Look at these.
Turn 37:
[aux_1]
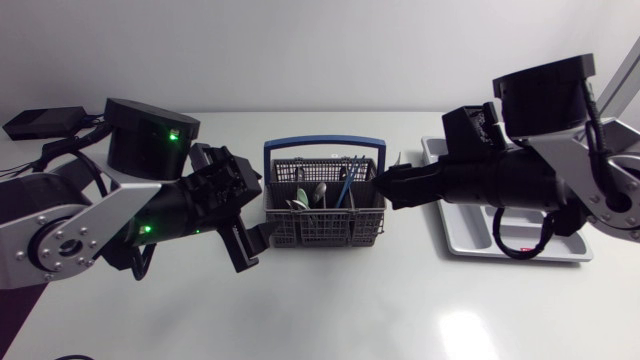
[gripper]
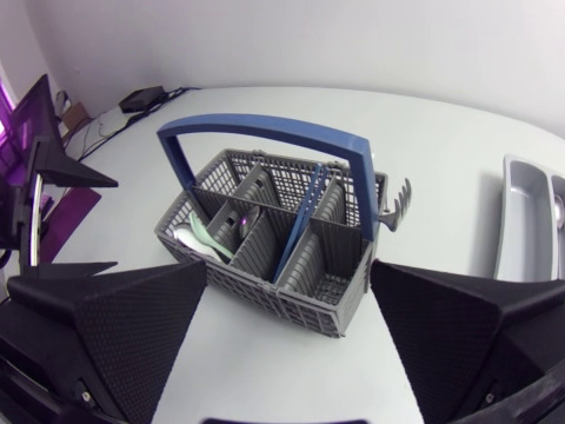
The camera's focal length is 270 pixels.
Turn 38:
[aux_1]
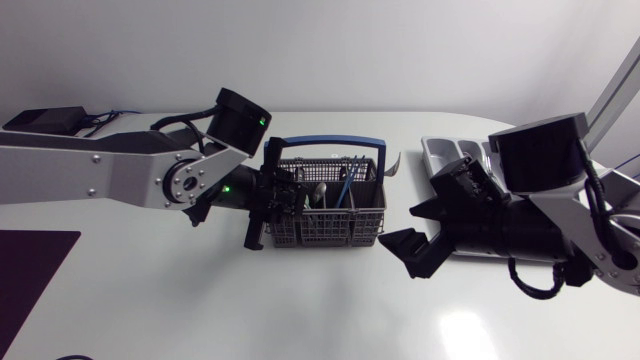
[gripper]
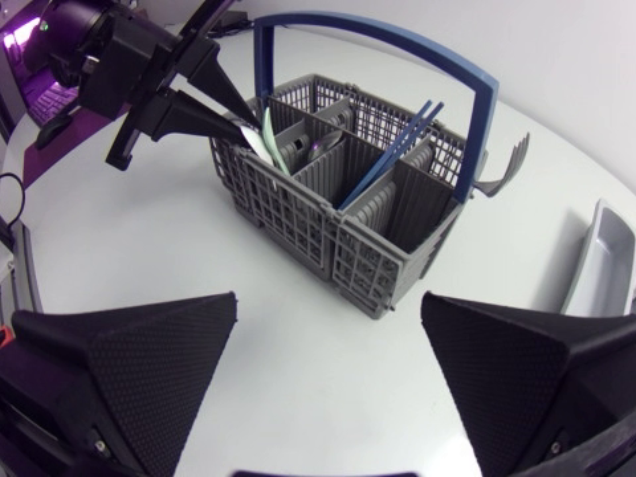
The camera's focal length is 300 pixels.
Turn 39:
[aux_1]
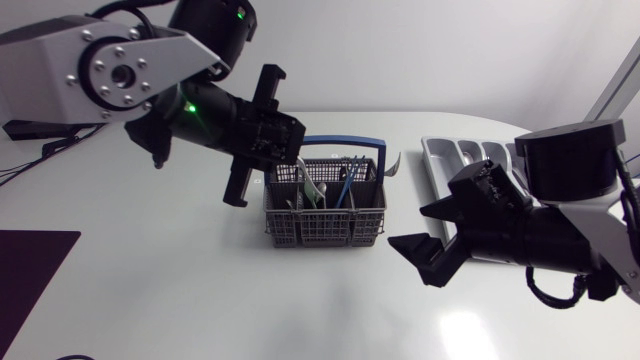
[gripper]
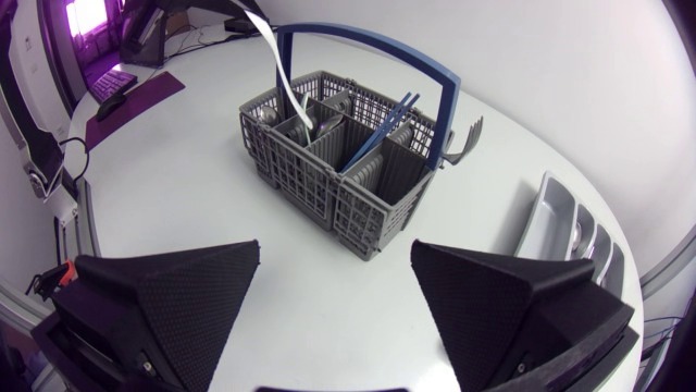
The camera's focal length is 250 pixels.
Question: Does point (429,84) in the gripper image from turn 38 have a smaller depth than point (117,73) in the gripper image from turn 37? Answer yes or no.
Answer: yes

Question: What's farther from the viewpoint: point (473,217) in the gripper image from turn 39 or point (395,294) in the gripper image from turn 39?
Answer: point (473,217) in the gripper image from turn 39

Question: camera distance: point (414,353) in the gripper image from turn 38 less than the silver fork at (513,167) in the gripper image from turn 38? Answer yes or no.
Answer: no

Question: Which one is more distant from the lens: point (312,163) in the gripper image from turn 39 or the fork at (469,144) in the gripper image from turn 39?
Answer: point (312,163) in the gripper image from turn 39

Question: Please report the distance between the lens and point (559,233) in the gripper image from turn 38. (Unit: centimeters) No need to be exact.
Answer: 32 centimeters

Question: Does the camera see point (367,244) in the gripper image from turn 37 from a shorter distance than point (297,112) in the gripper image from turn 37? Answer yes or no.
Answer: yes

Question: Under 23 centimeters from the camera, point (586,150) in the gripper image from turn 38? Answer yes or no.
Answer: no

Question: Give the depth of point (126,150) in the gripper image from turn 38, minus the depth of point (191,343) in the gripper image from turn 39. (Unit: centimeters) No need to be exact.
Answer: 14 centimeters

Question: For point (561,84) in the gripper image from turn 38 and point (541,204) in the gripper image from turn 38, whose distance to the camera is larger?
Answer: point (561,84) in the gripper image from turn 38

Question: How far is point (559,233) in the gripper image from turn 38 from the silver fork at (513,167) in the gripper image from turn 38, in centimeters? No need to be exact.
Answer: 28 centimeters

